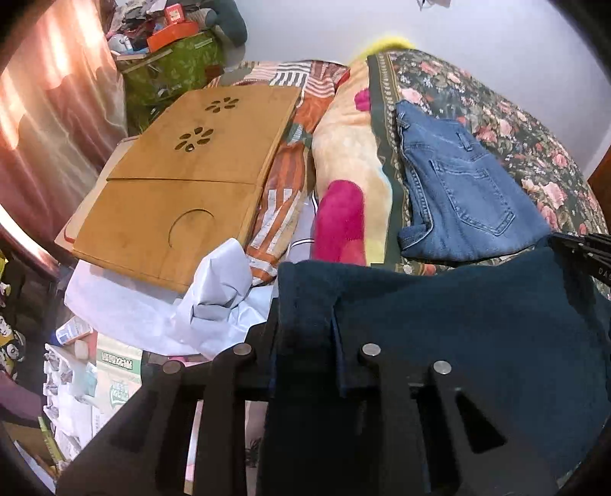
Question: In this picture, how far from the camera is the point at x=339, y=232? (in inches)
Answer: About 8.6 inches.

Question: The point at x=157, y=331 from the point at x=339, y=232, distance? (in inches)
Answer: I'd say 11.8 inches.

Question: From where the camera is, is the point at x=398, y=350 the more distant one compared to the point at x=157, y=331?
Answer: No.

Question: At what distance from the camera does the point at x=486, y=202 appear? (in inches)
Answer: 10.2 inches from the camera.

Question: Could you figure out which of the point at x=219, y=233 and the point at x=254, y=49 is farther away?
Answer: The point at x=254, y=49, by depth.

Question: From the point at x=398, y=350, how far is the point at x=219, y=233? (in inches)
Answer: They're about 9.2 inches apart.

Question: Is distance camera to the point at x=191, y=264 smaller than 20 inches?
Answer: Yes.

